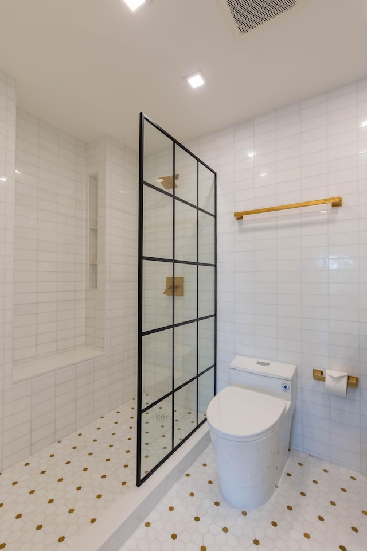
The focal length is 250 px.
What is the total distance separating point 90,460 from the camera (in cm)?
171

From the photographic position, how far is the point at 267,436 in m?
1.31

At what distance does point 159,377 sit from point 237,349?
32.7 inches

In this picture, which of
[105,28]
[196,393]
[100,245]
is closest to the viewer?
[105,28]

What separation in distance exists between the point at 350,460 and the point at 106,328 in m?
2.10

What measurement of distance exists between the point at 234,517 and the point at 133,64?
2.69 metres

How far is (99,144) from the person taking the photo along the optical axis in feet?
8.02

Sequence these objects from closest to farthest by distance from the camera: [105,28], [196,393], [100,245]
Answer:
[105,28]
[196,393]
[100,245]

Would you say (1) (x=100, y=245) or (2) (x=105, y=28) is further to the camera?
(1) (x=100, y=245)

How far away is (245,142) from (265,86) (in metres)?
0.43

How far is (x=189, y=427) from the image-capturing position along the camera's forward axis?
187cm

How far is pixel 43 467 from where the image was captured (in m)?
1.65

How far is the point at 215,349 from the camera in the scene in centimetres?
223

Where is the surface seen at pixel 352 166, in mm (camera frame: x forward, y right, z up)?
(1686, 1145, 740)

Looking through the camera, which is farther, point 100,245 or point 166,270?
point 100,245

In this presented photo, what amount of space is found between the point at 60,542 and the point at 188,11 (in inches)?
104

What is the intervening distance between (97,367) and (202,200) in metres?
1.75

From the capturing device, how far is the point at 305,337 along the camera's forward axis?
5.96ft

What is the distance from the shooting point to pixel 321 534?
123 cm

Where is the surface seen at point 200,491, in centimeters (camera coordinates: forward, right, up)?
(148, 10, -129)

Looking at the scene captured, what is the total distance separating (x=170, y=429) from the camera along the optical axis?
1644mm

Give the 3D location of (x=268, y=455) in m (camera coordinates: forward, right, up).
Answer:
(1.36, 0.47, -0.99)

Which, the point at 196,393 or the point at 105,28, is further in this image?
the point at 196,393
